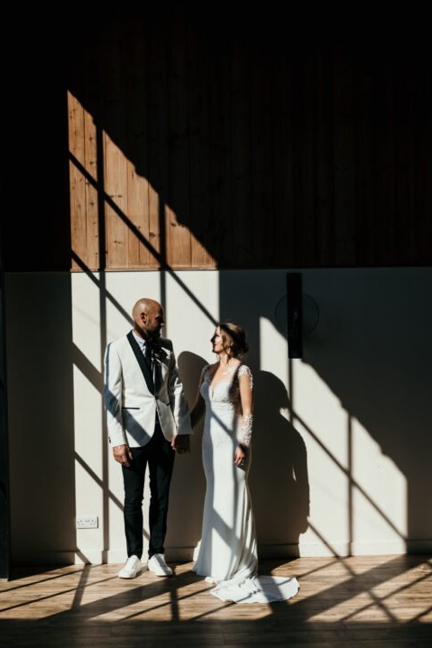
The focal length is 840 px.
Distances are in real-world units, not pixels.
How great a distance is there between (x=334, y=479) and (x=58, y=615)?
2.27 metres

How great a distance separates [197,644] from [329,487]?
207 centimetres

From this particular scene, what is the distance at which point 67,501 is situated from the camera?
5906 mm

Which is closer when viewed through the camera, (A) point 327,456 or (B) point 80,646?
(B) point 80,646

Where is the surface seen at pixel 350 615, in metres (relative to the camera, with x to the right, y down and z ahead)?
(0.77, 1.67, 4.74)

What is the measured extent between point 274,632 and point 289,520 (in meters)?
1.64

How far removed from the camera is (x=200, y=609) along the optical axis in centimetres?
486

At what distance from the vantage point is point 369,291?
6.17m

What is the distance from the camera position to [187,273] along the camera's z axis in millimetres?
6020

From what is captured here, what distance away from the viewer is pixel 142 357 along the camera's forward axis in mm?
5658

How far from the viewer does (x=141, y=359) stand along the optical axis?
5.65 meters

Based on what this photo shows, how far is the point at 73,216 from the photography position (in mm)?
5992

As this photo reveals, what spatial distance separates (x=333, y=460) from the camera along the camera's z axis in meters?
6.08

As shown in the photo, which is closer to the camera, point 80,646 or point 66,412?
point 80,646

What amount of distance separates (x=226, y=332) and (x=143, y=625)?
1.96m

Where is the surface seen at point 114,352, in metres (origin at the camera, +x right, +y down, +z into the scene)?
(-0.68, 0.19, 5.66)

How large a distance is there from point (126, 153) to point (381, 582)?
3410 millimetres

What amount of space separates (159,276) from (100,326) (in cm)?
55

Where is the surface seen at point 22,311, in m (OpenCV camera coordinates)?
(-1.36, -0.09, 5.93)

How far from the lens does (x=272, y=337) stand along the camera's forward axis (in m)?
6.07
